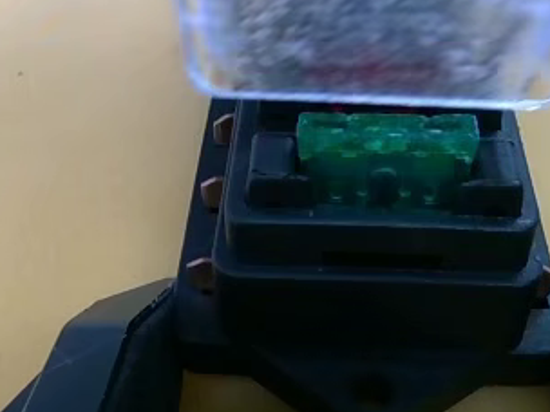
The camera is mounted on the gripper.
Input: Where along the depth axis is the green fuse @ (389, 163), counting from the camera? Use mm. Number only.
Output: 84
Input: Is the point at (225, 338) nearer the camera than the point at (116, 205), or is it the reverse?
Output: point at (225, 338)
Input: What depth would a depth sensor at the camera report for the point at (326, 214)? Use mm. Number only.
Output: 84
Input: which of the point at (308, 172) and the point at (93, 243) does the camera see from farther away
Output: point at (93, 243)
